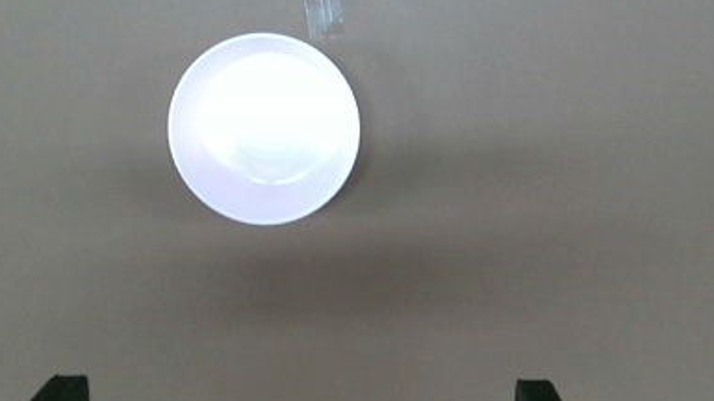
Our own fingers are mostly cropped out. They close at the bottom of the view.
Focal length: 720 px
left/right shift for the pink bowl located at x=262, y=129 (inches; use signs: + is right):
-2.0
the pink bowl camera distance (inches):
19.3
